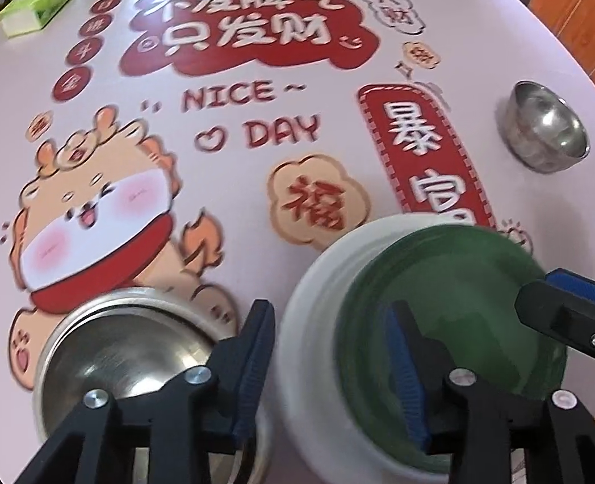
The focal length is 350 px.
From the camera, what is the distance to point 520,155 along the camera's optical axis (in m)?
0.311

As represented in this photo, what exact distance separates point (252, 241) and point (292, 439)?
149 mm

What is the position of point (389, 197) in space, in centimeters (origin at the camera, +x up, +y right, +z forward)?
(3.8, 7.9, 29.1)

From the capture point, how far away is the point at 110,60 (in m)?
0.342

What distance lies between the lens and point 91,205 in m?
0.267

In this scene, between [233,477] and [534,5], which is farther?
[534,5]

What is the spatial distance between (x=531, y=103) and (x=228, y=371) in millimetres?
400

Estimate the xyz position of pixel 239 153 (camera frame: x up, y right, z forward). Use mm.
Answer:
(77, -51, 298)

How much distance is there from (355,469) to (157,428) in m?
0.174

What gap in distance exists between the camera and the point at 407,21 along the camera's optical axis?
0.416 m

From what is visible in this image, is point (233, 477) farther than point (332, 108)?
No

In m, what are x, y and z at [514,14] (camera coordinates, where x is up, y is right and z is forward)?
(0.461, 0.434, 0.496)

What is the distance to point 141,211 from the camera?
268 millimetres

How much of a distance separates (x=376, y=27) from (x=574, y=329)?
44.6cm

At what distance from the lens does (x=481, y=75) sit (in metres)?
0.381

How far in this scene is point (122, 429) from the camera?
6.8 cm

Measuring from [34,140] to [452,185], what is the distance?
17.28 inches

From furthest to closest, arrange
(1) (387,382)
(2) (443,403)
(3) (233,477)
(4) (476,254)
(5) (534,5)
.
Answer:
(5) (534,5) → (4) (476,254) → (1) (387,382) → (3) (233,477) → (2) (443,403)

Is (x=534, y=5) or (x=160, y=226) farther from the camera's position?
(x=534, y=5)

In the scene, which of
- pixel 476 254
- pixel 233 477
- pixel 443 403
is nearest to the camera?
pixel 443 403

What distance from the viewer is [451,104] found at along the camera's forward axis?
0.349 meters

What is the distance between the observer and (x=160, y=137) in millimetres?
299
